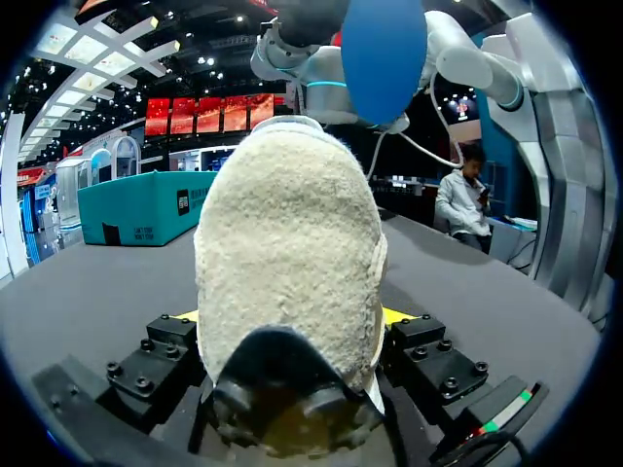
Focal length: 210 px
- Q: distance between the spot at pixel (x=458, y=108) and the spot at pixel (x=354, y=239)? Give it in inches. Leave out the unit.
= 217.4
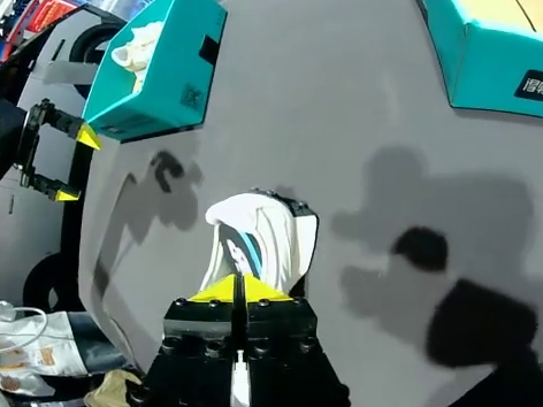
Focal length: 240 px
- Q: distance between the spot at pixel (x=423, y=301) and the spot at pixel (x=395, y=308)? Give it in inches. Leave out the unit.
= 1.4
